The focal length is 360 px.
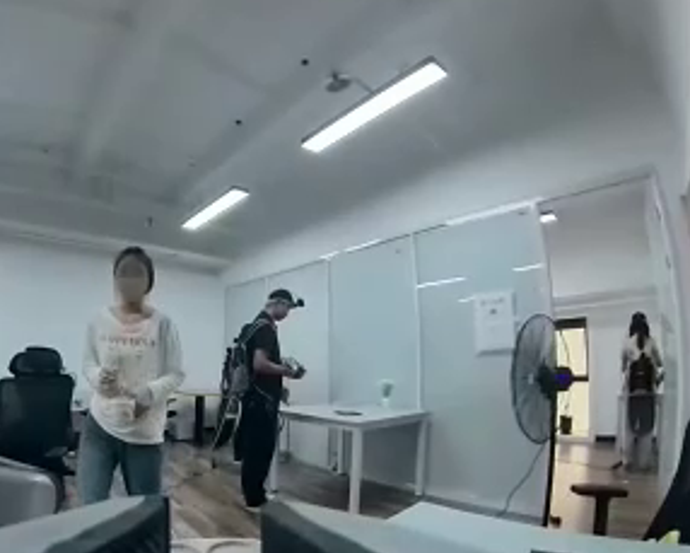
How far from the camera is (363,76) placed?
11.141ft

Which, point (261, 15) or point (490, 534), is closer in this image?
point (490, 534)

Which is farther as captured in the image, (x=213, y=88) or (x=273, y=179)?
(x=273, y=179)

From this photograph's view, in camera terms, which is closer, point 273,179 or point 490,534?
point 490,534

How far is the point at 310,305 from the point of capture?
4.68 m

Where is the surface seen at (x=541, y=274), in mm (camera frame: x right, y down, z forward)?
(1645, -44, 3127)

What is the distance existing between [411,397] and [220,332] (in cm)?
328.7

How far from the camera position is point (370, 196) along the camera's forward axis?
172.43 inches

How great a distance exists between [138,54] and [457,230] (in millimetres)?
3387

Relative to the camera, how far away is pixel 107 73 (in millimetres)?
2821

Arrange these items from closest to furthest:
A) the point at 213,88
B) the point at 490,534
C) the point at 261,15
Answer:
the point at 490,534, the point at 261,15, the point at 213,88

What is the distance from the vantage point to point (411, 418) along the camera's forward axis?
10.609 ft

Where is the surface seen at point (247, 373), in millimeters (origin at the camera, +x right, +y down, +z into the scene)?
(-723, 743, 2668)

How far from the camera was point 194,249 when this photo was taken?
5.28 meters

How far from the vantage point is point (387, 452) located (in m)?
3.61

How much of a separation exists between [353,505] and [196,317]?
3.84 meters

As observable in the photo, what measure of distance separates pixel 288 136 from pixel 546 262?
9.350 feet

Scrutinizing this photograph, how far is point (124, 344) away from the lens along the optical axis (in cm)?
140.6

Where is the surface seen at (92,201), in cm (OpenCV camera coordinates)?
(-339.6, -116.5, 422.6)

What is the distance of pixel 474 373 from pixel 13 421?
3.65 m

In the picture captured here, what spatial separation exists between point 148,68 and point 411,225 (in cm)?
304.0

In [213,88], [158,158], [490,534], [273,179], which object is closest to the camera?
[490,534]

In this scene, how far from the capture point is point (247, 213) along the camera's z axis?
567.4cm
